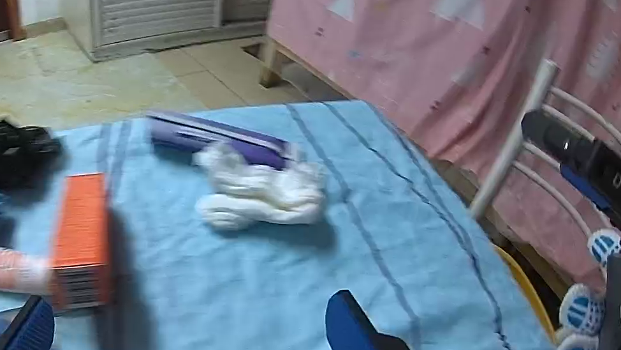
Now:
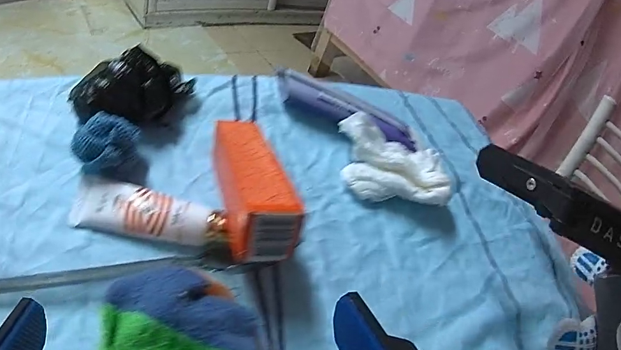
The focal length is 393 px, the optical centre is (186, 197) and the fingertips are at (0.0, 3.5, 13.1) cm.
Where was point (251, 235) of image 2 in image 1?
[62, 287]
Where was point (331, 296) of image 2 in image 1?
[176, 330]
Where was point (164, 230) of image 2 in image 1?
[16, 285]
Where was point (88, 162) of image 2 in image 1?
out of view
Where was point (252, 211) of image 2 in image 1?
[57, 266]
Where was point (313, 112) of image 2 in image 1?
[177, 148]
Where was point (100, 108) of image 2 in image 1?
out of view
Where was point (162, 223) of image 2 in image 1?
[14, 278]
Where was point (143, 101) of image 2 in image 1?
[6, 170]
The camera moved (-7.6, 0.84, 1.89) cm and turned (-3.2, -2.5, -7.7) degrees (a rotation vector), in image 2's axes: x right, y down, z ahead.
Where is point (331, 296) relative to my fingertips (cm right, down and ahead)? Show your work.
In image 1: (176, 330)
Lens distortion: too large to triangulate
Depth ≈ 17.5 cm
Right of the camera ≈ 6.9 cm
Down from the camera ≈ 4.8 cm
Offset = (right, down, depth) − fingertips = (6.9, 4.8, 17.5) − (0.0, 3.5, 13.1) = (6.9, 1.3, 4.4) cm
Between the fingers? no
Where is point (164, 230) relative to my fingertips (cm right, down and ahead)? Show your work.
In image 1: (16, 285)
Lens distortion: too large to triangulate
Depth ≈ 17.8 cm
Right of the camera = (x − centre x) × depth ÷ focal length = (164 − 186) × 17.8 ÷ 393 = -1.0 cm
Down from the camera = (y − centre y) × depth ÷ focal length = (230 − 197) × 17.8 ÷ 393 = 1.5 cm
Offset = (right, down, depth) − fingertips = (-1.0, 1.5, 17.8) − (0.0, 3.5, 13.1) = (-1.0, -2.0, 4.7) cm
Between the fingers? no
